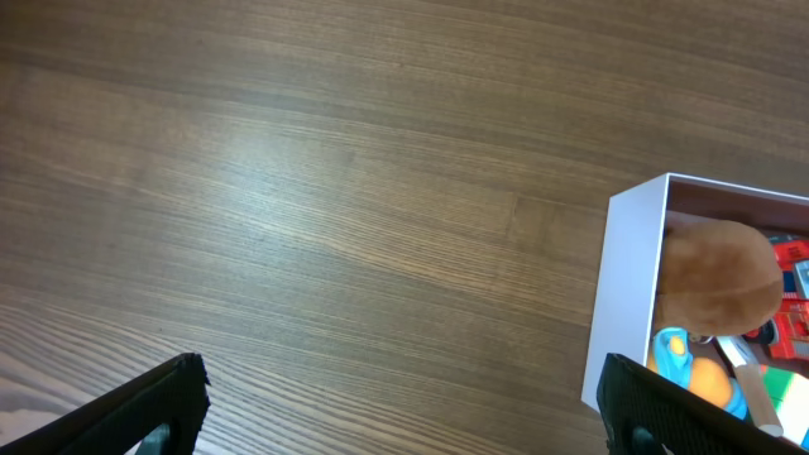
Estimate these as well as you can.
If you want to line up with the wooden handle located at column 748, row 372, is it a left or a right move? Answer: Looks like right.
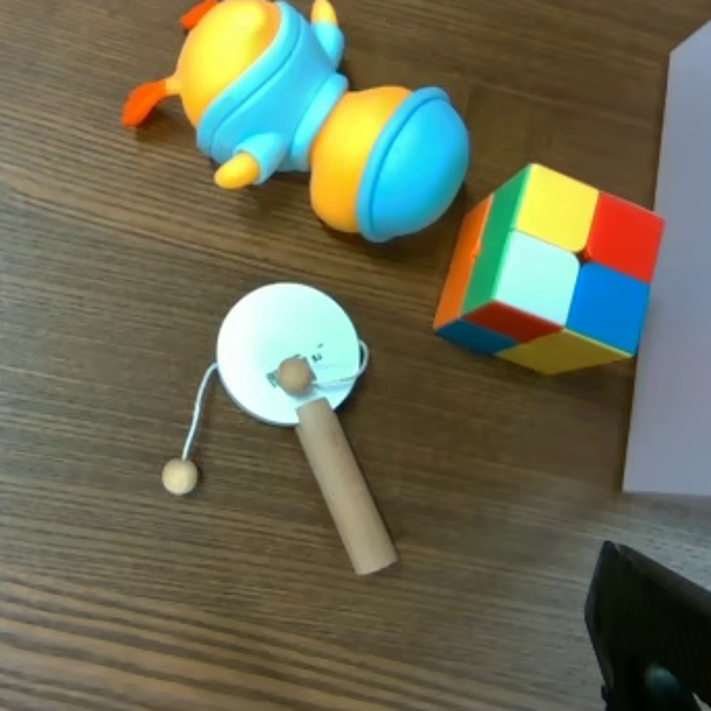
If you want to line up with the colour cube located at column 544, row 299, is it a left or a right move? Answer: Looks like right.
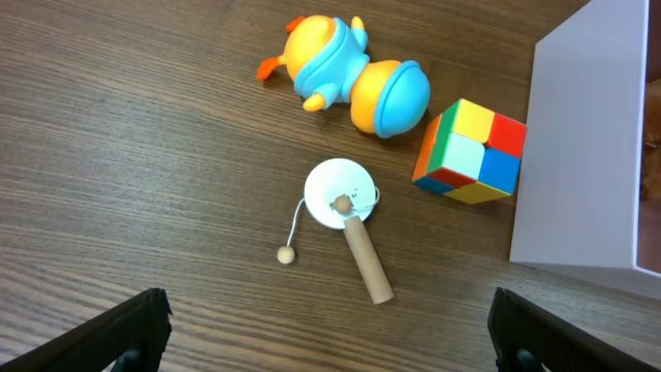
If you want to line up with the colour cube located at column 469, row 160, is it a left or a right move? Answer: Looks like right.
